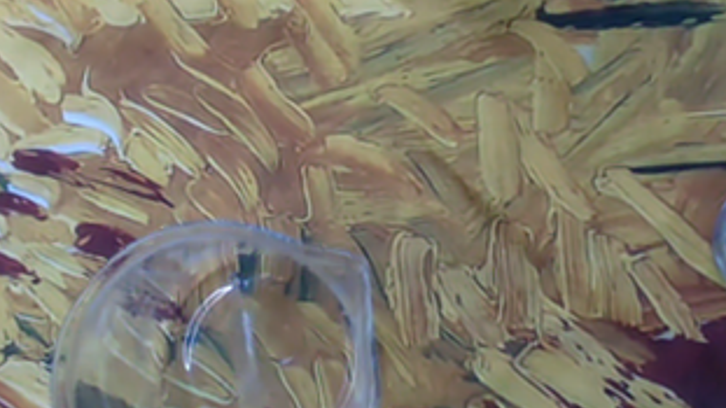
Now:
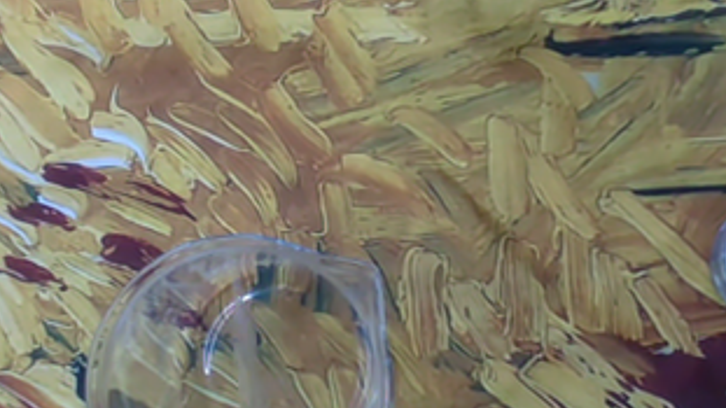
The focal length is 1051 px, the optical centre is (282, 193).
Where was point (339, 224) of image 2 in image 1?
[324, 209]
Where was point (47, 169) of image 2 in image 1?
[17, 156]
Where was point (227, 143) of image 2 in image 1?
[205, 126]
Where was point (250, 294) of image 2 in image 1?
[232, 285]
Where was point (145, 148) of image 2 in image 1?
[120, 132]
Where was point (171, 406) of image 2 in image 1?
[151, 403]
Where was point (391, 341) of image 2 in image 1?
[379, 331]
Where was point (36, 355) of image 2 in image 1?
[8, 351]
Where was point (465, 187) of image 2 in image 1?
[455, 168]
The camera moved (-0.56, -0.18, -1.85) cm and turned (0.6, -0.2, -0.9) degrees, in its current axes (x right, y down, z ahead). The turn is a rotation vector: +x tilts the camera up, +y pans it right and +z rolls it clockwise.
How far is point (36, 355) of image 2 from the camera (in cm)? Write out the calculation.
Same point in image 1: (8, 351)
Lens distortion: small
Corrected for the turn = (8, 351) rotated by (-0.6, 0.2, 0.9) degrees = (9, 358)
Shift in x = 9 − 36 = -27 px
Pixels from centre = 9 − 282 = -273 px
Depth = (focal length × move right − pixels from centre × move ahead) ÷ shift = (1051 × (-0.56) − (-273) × (-1.85)) ÷ (-27) = (-588.56 − 505.05) ÷ (-27) = -1093.61 ÷ (-27) = 40.5 cm
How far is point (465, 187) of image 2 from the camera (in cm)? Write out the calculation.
Same point in image 1: (455, 168)
Lens distortion: small
Corrected for the turn = (455, 168) rotated by (-0.6, 0.2, 0.9) degrees = (459, 182)
Shift in x = 459 − 465 = -6 px, too small to triangulate
Depth ≈ 39.7 cm
